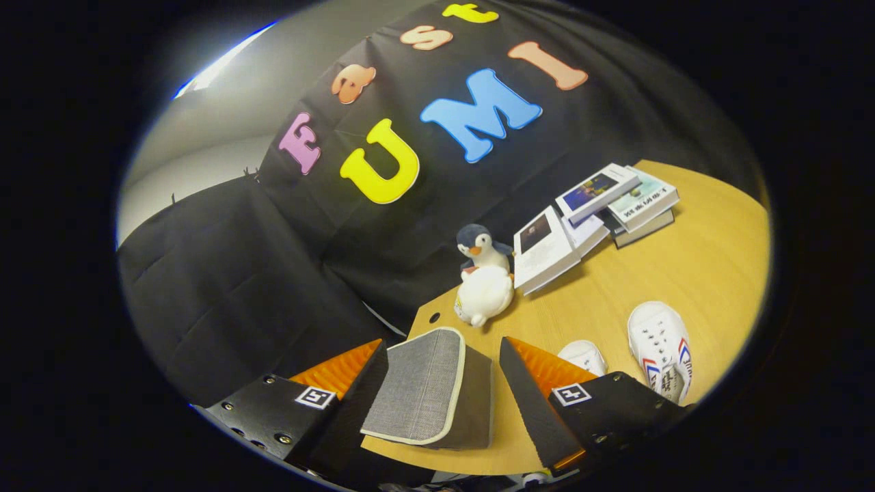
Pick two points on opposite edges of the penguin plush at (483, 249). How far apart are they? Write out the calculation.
Real span ~ 14.1 cm
Edge pixels: (461, 252), (509, 246)
Span in pixels = sqrt((509 - 461)**2 + (252 - 246)**2) = 48 px
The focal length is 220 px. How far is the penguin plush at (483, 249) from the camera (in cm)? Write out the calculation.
Distance = focal length * real span / span in pixels = 220 * 14.1 / 48 = 64.6 cm
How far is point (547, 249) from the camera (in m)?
0.492
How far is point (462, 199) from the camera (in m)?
0.782
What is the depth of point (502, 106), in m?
0.567
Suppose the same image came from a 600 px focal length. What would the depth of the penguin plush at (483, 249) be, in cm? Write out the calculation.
Distance = focal length * real span / span in pixels = 600 * 14.1 / 48 = 176.2 cm
